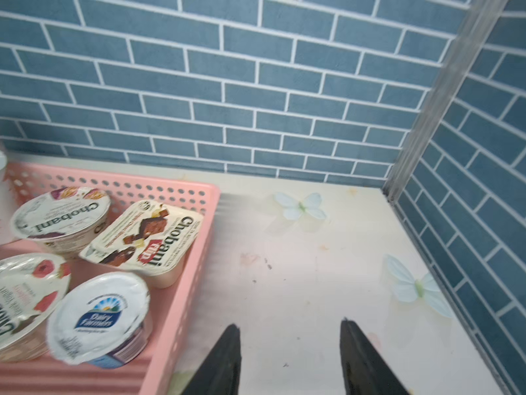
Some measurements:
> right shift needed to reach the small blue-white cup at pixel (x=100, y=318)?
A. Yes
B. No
B
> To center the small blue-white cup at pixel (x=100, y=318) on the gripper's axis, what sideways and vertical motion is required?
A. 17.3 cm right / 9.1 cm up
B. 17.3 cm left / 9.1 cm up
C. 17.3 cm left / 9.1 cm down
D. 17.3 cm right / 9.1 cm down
C
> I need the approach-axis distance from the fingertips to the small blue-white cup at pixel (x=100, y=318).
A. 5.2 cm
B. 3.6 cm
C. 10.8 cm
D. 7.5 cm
D
